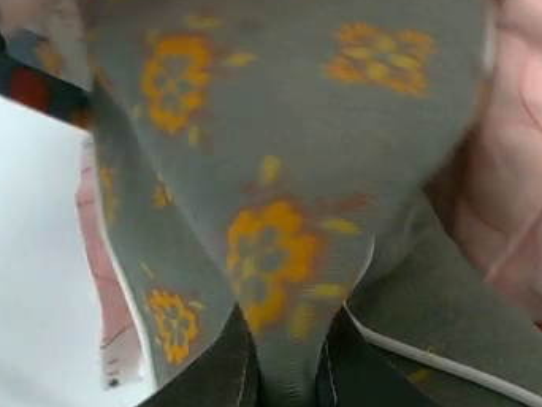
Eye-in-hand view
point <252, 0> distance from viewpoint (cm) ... 13.3
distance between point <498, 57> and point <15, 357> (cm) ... 34.0
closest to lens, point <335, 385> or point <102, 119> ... point <335, 385>
